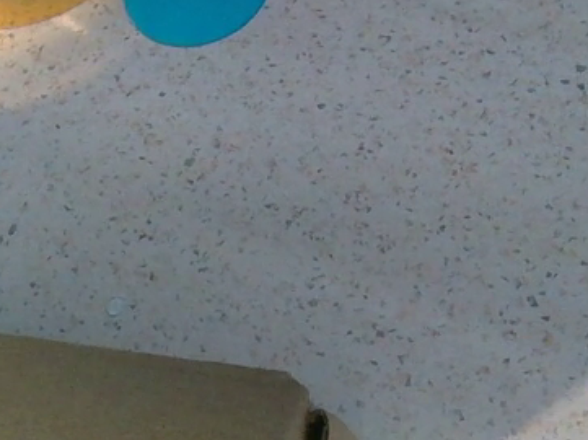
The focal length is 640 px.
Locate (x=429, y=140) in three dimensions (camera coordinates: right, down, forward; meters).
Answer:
(0.057, -0.033, 0.275)

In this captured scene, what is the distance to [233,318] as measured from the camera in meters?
0.255

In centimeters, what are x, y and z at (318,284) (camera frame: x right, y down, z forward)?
(1.0, 2.6, 25.6)

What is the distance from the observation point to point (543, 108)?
27.5 cm

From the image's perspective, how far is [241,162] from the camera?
0.927 ft

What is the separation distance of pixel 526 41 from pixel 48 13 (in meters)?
0.228

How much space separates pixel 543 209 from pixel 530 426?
86mm

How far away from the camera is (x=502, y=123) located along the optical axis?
0.275 m

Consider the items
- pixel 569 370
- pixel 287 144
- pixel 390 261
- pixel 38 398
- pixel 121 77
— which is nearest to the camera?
pixel 38 398

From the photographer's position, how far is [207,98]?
0.977 ft

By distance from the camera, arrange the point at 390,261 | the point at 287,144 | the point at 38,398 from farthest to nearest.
the point at 287,144 > the point at 390,261 > the point at 38,398

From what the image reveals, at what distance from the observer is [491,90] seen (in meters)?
0.281

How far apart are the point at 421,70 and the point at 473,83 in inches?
0.91

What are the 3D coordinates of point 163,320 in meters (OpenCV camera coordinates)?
(-0.054, 0.041, 0.258)

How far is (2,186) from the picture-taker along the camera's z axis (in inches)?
11.54

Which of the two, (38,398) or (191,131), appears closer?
(38,398)

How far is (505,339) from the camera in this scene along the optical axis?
23.9 centimetres

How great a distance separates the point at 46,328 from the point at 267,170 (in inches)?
4.56

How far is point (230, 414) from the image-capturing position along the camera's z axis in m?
0.096

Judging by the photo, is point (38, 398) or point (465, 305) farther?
point (465, 305)

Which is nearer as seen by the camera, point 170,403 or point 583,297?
point 170,403

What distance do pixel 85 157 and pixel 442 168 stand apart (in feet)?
0.521

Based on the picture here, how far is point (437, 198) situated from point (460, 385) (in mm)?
77
